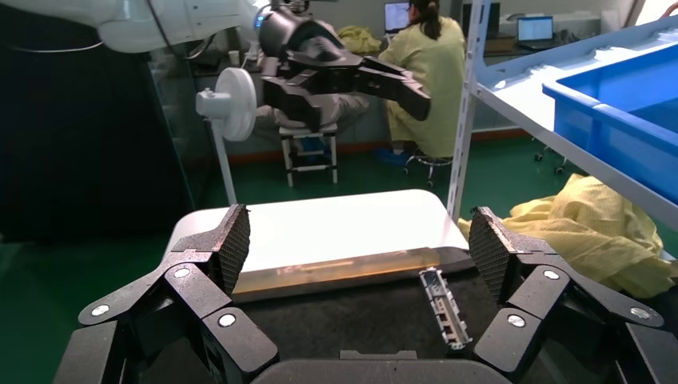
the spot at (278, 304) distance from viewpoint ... 1.7 feet.
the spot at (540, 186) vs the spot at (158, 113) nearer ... The spot at (158, 113).
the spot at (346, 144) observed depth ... 9.3 feet.
